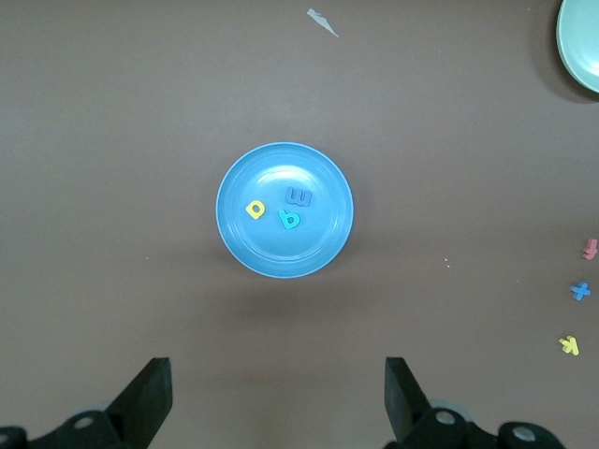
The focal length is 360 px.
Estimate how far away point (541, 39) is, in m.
0.519
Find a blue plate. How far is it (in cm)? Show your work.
Pixel: (281, 254)
Endpoints: (215, 210), (353, 210)
Size in pixels = 353 - 215 = 138 px
Real size ~ 19.8 cm
Distance = focal length * real size / size in pixels = 360 * 19.8 / 138 = 51.7 cm
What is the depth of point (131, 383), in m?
0.126
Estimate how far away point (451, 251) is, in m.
0.567
